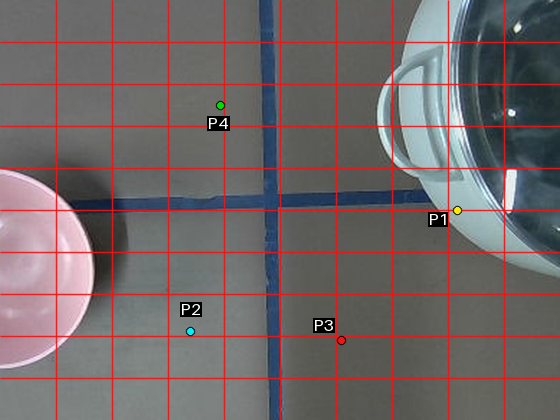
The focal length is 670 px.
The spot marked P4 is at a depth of 19 inches.
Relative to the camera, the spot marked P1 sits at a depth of 17 inches.
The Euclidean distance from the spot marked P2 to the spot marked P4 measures 7 inches.
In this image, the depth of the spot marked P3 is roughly 20 inches.
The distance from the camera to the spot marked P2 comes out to 20 inches.
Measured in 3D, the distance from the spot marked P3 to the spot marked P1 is 5 inches.
